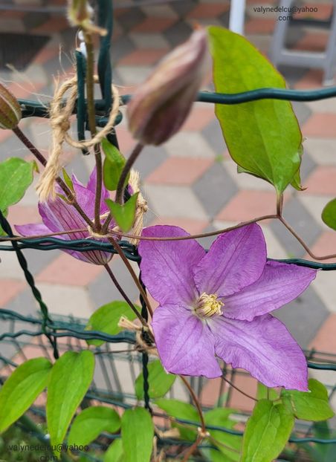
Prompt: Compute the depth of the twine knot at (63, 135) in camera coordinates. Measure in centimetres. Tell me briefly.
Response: 35.2cm.

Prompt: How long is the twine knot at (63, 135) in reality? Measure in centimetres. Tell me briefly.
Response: Approximately 6.2cm.

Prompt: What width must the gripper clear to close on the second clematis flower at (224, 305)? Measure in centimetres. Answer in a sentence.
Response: It measures about 11.7cm.

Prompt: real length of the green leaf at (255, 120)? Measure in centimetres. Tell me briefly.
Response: 7.9cm, roughly.

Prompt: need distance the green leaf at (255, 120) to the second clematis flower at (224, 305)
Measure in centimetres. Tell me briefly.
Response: About 11.4cm apart.

